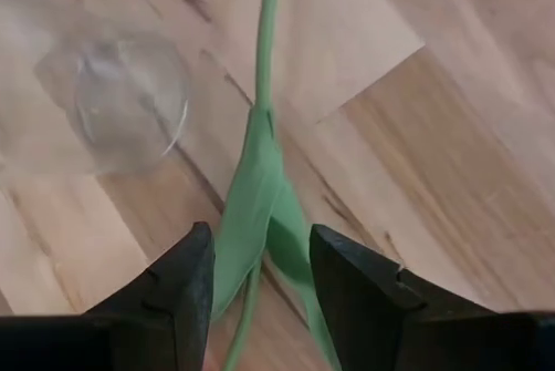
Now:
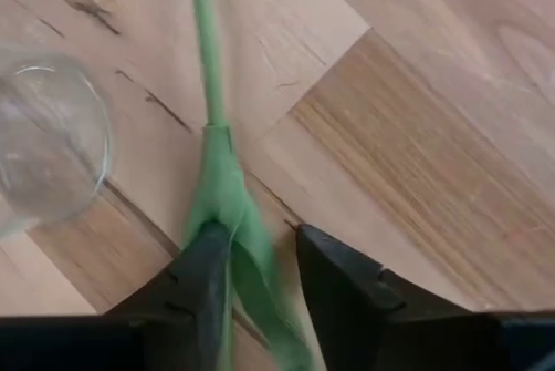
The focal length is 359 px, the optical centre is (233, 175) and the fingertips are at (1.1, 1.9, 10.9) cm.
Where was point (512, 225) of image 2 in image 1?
[519, 227]
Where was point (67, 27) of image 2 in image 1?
[166, 10]
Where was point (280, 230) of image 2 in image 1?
[317, 207]
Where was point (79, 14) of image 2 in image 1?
[178, 1]
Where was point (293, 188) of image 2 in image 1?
[335, 170]
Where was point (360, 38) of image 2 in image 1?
[414, 53]
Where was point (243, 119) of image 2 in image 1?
[298, 106]
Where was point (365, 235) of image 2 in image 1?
[390, 220]
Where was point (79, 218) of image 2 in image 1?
[146, 173]
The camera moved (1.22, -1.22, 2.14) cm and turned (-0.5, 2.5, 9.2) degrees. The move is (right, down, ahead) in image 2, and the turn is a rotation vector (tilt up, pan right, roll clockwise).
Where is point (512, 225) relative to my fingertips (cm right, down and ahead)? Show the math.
Same point in image 1: (519, 227)
Lens distortion: small
Corrected for the turn = (519, 227) rotated by (0.5, -2.5, -9.2) degrees = (498, 179)
Parallax in y = 179 - 225 = -46 px
Pixels from centre = 179 - 175 = 4 px
Depth = (focal length × move down - pixels from centre × move ahead) / parallax = (359 × (-1.22) - 4 × 2.14) / (-46) = (-437.98 - 8.56) / (-46) = -446.54 / (-46) = 9.7 cm
Right of the camera ≈ 7.7 cm
Down from the camera ≈ 1.4 cm
From the fingertips = (right, down, depth) - fingertips = (7.7, 1.4, 9.7) - (1.1, 1.9, 10.9) = (6.6, -0.5, -1.2) cm
Between the fingers? no
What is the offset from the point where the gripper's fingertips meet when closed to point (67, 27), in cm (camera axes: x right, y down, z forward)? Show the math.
Same point in image 1: (166, 10)
Lens distortion: small
Corrected for the turn = (166, 10) rotated by (0.5, -2.5, -9.2) degrees = (123, 19)
Parallax in x = 123 - 67 = 56 px
Pixels from centre = 123 - 233 = -110 px
Depth = (focal length × move right - pixels from centre × move ahead) / parallax = (359 × 1.22 - (-110) × 2.14) / 56 = (437.98 - (-235.4)) / 56 = 673.38 / 56 = 12.0 cm
Right of the camera = (x - centre x) × depth / focal length = (67 - 233) × 12.0 / 359 = -5.5 cm
Down from the camera = (y - centre y) × depth / focal length = (27 - 175) × 12.0 / 359 = -4.9 cm
From the fingertips = (right, down, depth) - fingertips = (-5.5, -4.9, 12.0) - (1.1, 1.9, 10.9) = (-6.6, -6.8, 1.1) cm
Between the fingers? no
